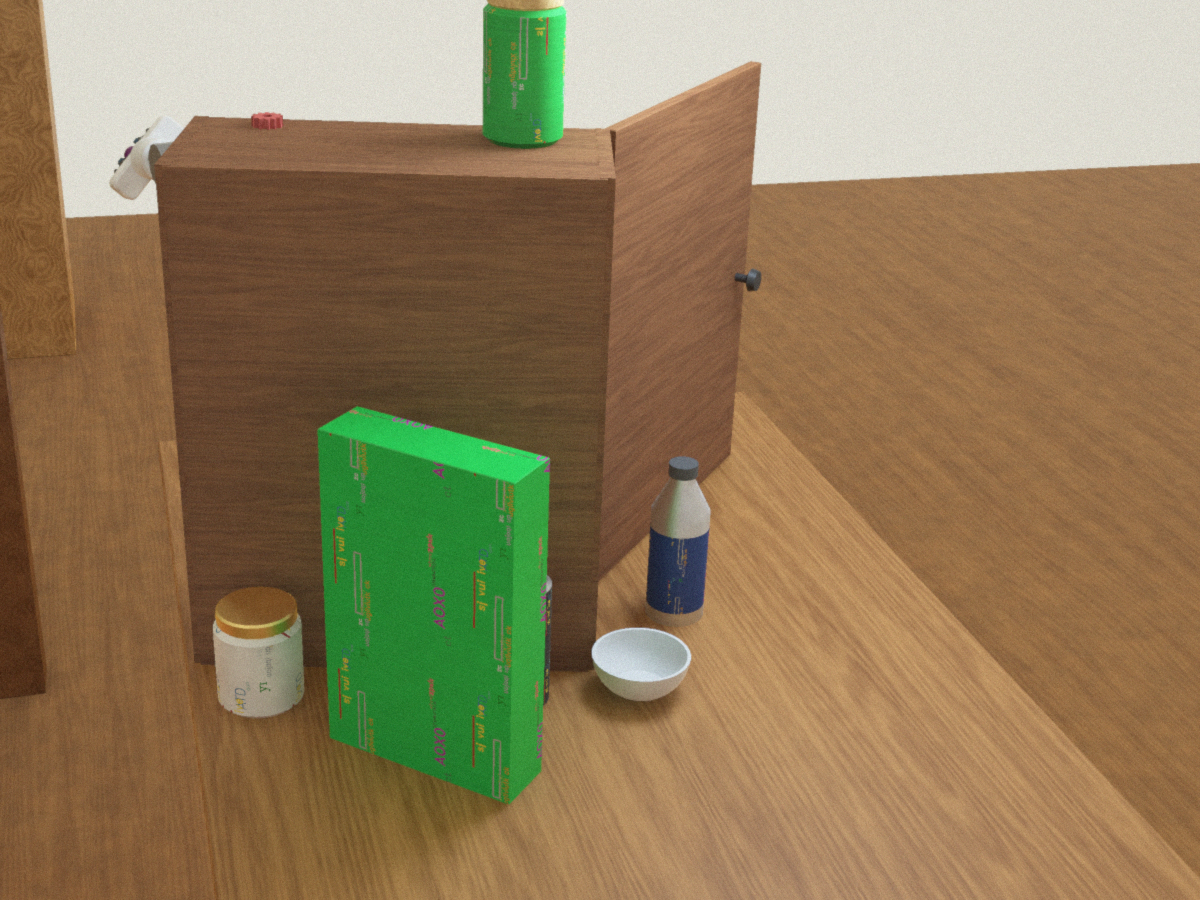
Taking depth into account, what's the distance between the gear at pixel x=267, y=120 and the bowl at pixel x=640, y=662, in feet? No need to be exact. Just the number.
=> 2
Taking depth into account, what's the distance between pixel x=203, y=584 and pixel x=175, y=671, in feet? No need to be exact. Just the number.
=> 6
Taking depth into account, what's the distance between pixel x=612, y=641 and the jar at pixel x=258, y=652, in feet? No need to be exact. Just the number.
=> 1
In this picture, how far from the camera is pixel x=211, y=546, in feet? No need to be exact. Just the number.
=> 5
Camera distance of the bowl at pixel x=640, y=662, in feet? No need to be exact. Just the number.
=> 5
From where this photo was taken, how far away is the gear at pixel x=267, y=120, in feet? No need to be exact. Just the number.
=> 5
